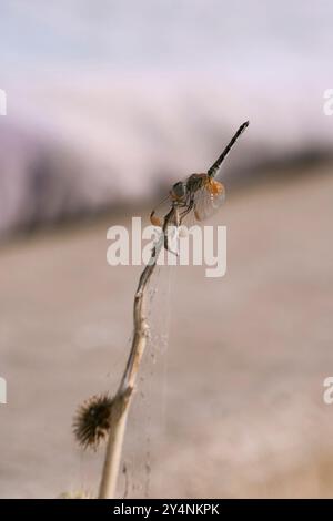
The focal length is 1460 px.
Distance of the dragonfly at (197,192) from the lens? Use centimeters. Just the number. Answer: 42.6
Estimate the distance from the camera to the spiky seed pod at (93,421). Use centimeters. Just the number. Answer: 44.7
